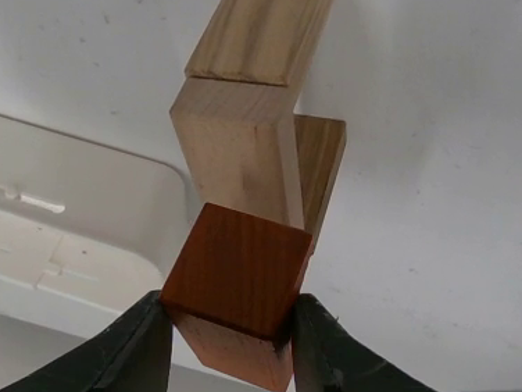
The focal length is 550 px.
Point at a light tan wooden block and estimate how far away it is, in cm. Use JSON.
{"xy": [261, 36], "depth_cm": 15.0}
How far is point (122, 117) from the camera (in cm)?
27.2
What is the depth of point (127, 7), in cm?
21.1
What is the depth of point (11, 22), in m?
0.239
